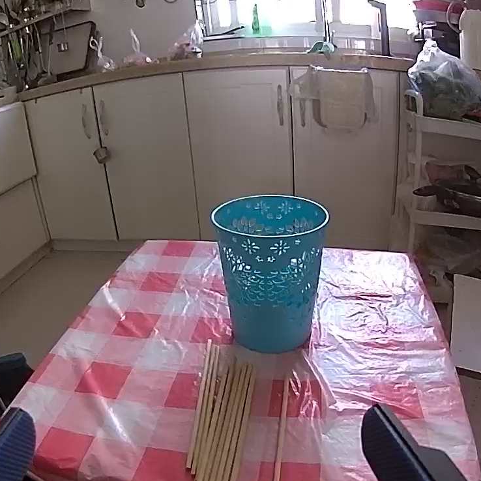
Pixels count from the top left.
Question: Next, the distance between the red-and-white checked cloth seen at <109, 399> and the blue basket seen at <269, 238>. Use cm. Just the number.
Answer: 24.5

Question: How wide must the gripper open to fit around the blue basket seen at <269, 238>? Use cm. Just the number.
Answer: 10.8

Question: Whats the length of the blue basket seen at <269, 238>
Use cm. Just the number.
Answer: 19.5

